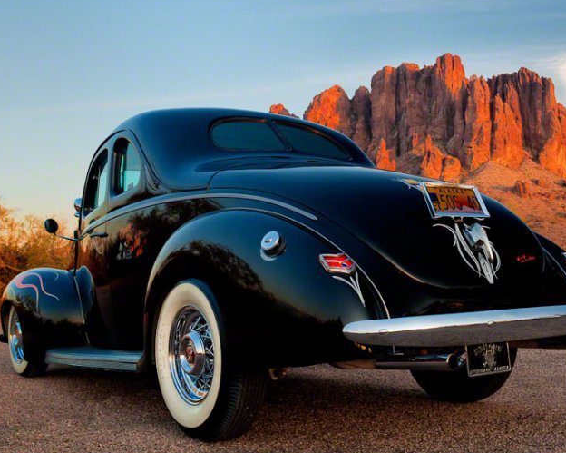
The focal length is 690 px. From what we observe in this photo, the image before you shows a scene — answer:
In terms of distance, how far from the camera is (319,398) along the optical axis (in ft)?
15.5

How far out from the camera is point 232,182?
3756 mm

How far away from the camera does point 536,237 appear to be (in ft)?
12.9

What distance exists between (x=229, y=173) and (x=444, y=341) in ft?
5.16

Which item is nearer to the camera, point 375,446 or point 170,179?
point 375,446

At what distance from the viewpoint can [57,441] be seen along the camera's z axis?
11.9ft

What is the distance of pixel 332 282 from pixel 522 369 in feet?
12.6

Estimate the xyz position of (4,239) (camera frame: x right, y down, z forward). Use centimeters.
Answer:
(-730, 33, 1834)

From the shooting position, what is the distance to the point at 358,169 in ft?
12.9

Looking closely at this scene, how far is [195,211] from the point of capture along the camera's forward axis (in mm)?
3880

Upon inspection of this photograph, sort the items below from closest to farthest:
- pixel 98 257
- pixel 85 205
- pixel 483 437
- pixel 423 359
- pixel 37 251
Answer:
1. pixel 423 359
2. pixel 483 437
3. pixel 98 257
4. pixel 85 205
5. pixel 37 251

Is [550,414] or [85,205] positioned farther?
[85,205]

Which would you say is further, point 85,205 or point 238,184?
point 85,205

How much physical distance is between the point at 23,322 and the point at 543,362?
483 cm

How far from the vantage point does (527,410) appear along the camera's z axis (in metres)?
4.23

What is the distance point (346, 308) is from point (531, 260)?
1.22 m

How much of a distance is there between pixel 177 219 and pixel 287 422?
1339mm

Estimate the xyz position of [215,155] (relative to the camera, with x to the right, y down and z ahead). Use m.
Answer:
(-0.43, -0.45, 4.43)

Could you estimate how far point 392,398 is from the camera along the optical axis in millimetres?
4757

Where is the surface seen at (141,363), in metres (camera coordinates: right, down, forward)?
(-0.81, 0.79, 3.99)

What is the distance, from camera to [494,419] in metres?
3.99

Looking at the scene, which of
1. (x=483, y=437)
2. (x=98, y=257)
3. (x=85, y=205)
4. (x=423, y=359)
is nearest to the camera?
(x=423, y=359)

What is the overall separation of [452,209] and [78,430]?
93.9 inches
